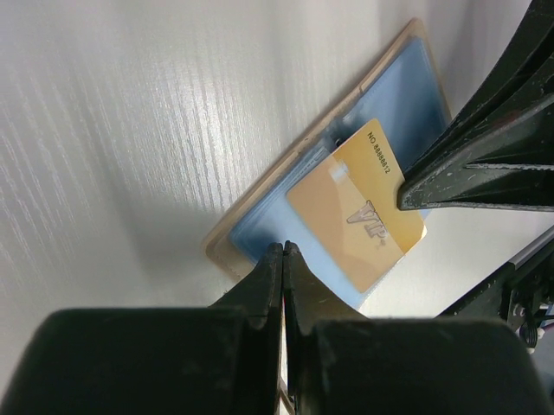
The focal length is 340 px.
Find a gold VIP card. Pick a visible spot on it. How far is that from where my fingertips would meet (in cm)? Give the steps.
Where the fingertips would meet: pixel (283, 251), depth ≈ 14.9 cm
Gold VIP card: pixel (344, 201), depth ≈ 16.3 cm
Ahead = object depth − fingertip depth = 16.3 − 14.9 = 1.4 cm
Right of the fingertips ≈ 3.0 cm
Down from the fingertips ≈ -2.3 cm
Distance = √(ahead² + right² + down²) = √(1.4² + 3.0² + (-2.3)²) = 4.0 cm
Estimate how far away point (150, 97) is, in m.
0.112
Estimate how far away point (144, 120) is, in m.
0.113
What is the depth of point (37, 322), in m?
0.110
